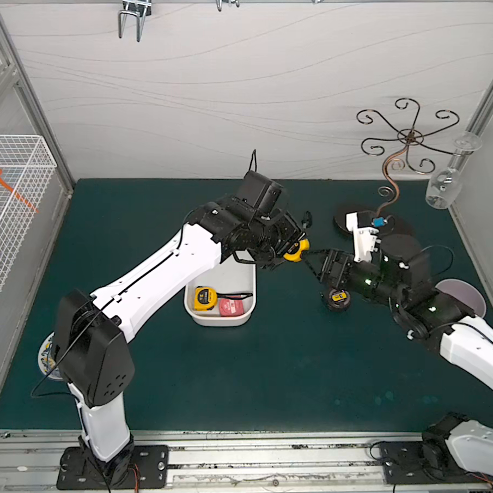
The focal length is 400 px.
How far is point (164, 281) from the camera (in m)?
0.506
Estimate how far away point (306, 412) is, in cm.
80.8
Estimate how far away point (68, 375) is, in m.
0.488
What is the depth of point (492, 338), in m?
0.527
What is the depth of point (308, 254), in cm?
73.9
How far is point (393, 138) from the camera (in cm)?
88.9
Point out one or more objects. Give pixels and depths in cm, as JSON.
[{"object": "clear wine glass", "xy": [440, 187], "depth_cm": 90.2}]
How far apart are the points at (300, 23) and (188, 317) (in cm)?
71.1
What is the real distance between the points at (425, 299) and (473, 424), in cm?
23.6
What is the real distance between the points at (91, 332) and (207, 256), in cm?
17.8
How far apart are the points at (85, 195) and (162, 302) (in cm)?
79.5
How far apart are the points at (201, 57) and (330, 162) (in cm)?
50.6
